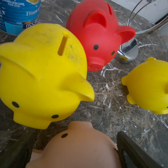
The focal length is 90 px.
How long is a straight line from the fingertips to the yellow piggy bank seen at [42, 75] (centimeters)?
6.5 cm

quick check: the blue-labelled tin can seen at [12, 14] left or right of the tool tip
Left

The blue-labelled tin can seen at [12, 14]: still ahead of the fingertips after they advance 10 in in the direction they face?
No

